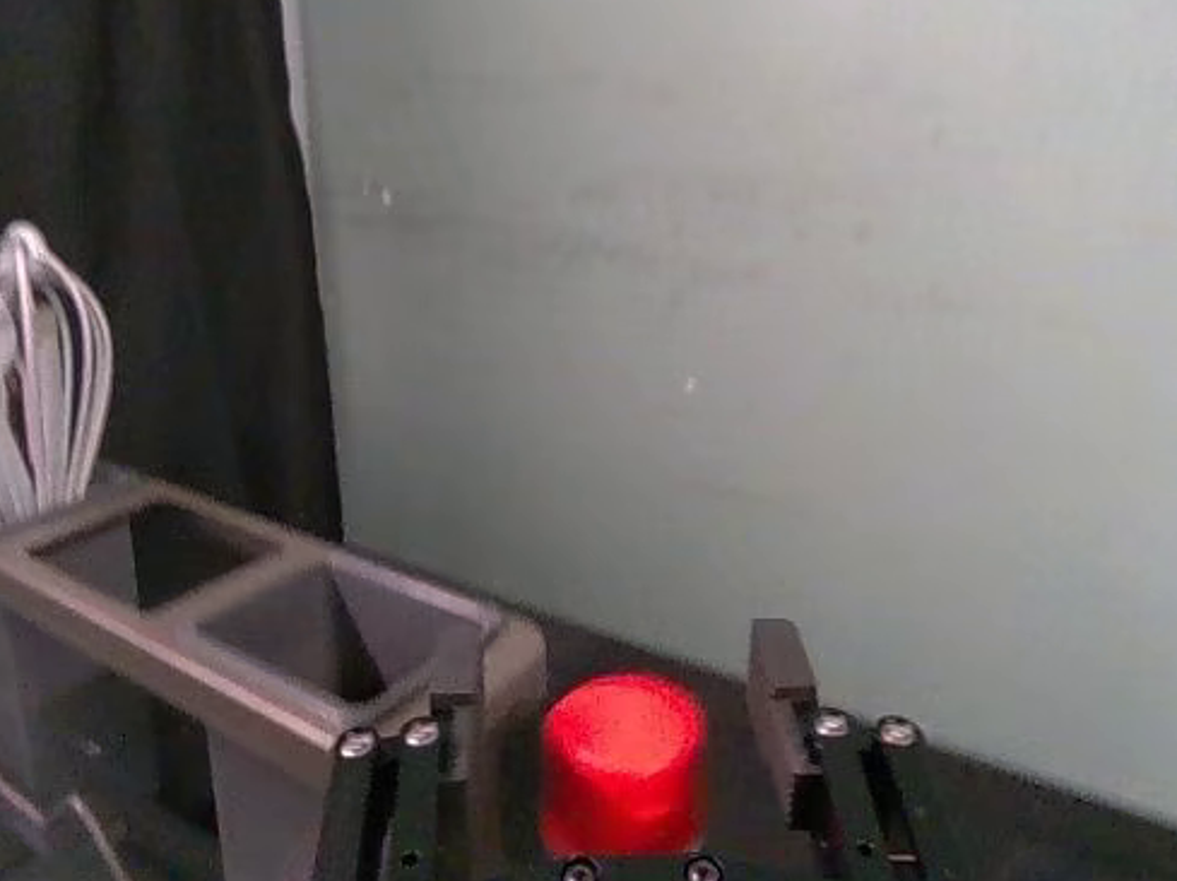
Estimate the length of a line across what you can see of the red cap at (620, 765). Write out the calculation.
Real span ≈ 3.1 cm
Opposite edges: (542, 765), (706, 765)
Apparent span = 706 − 542 = 164 px
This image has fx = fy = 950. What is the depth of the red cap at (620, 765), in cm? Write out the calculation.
Depth = focal length × real span / apparent span = 950 × 3.1 / 164 = 18.0 cm
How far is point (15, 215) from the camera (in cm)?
82.1
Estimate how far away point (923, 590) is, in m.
0.728
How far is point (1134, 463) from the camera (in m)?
0.627
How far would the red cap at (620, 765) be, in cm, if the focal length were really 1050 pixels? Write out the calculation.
Depth = focal length × real span / apparent span = 1050 × 3.1 / 164 = 19.8 cm
